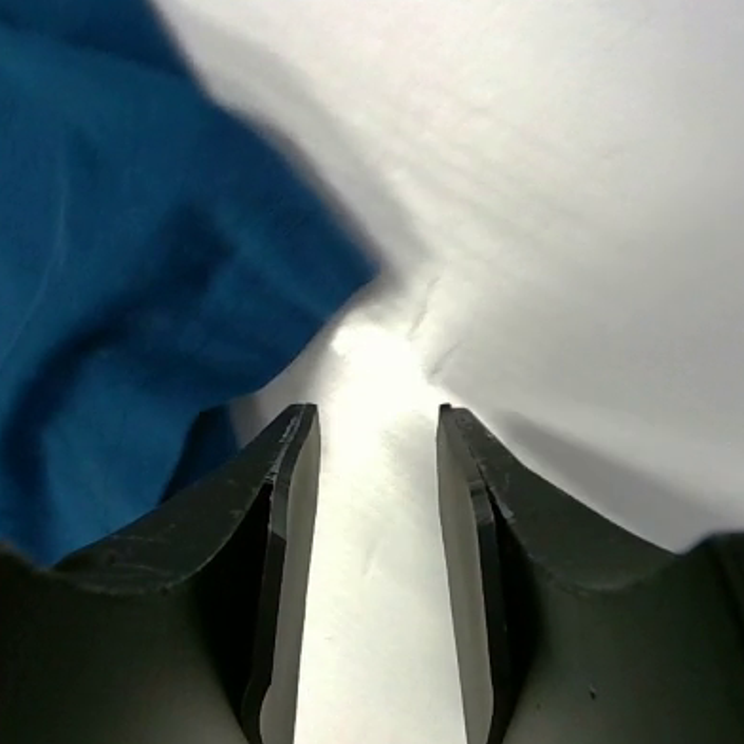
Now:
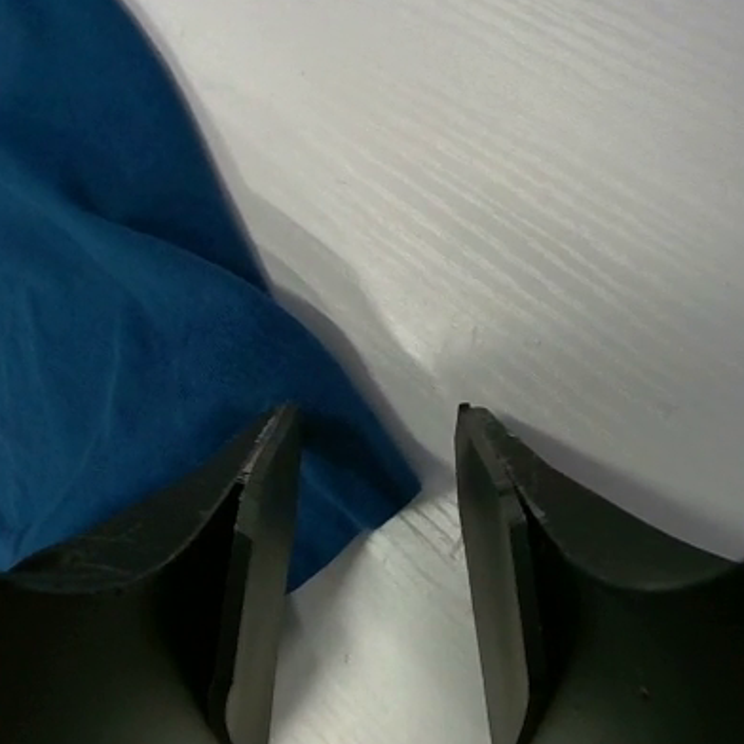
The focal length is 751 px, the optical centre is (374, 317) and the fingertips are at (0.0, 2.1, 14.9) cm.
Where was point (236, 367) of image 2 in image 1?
[188, 165]
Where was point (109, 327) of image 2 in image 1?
[53, 157]
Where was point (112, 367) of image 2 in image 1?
[60, 198]
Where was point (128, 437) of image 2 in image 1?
[84, 255]
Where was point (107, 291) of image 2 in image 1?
[47, 120]
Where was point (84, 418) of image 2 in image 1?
[35, 254]
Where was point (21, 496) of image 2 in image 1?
out of view
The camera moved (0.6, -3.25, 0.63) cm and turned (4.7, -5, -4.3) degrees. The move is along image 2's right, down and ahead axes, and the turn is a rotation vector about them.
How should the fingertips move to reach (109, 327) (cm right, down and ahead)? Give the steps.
Match in image 1: (53, 157)
Lens distortion: small
Without the rotation = (53, 157) rotated by (-4.7, 5, 4.3) degrees = (142, 204)
Parallax in y = 204 - 327 = -123 px
Pixels from centre = 204 - 317 = -113 px
Depth = (focal length × move down - pixels from centre × move ahead) / parallax = (751 × (-3.25) - (-113) × 0.63) / (-123) = (-2440.75 - (-71.19)) / (-123) = -2369.56 / (-123) = 19.3 cm
Right of the camera = (x - centre x) × depth / focal length = (109 - 374) × 19.3 / 751 = -6.8 cm
Down from the camera = (y - centre y) × depth / focal length = (327 - 317) × 19.3 / 751 = 0.3 cm
From the fingertips = (right, down, depth) - fingertips = (-6.8, 0.3, 19.3) - (0.0, 2.1, 14.9) = (-6.8, -1.8, 4.4) cm
Between the fingers? no
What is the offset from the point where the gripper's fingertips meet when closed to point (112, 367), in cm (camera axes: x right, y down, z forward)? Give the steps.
Match in image 1: (60, 198)
Lens distortion: small
Without the rotation = (60, 198) rotated by (-4.7, 5, 4.3) degrees = (144, 243)
Parallax in y = 243 - 367 = -124 px
Pixels from centre = 243 - 317 = -74 px
Depth = (focal length × move down - pixels from centre × move ahead) / parallax = (751 × (-3.25) - (-74) × 0.63) / (-124) = (-2440.75 - (-46.62)) / (-124) = -2394.13 / (-124) = 19.3 cm
Right of the camera = (x - centre x) × depth / focal length = (112 - 374) × 19.3 / 751 = -6.7 cm
Down from the camera = (y - centre y) × depth / focal length = (367 - 317) × 19.3 / 751 = 1.3 cm
From the fingertips = (right, down, depth) - fingertips = (-6.7, 1.3, 19.3) - (0.0, 2.1, 14.9) = (-6.7, -0.8, 4.4) cm
Between the fingers? no
